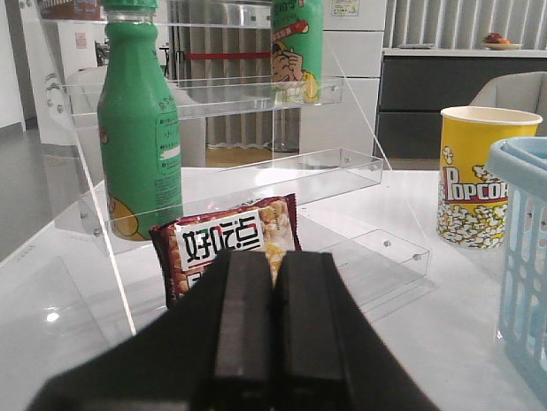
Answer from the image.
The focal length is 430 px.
Operator: How far off is the point at column 175, row 126 from whoever took this picture? (in inches) Roughly is fine. Answer in JSON.
Robot: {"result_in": 15}
Operator: How far do you reckon the point at column 181, row 347 is from the point at column 509, row 236? (in inches) Roughly is fine. Answer in JSON.
Robot: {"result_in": 15}
Operator: The point at column 314, row 225 to the point at column 314, row 48, how far? (in inches) Roughly is fine. Answer in JSON.
Robot: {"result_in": 11}
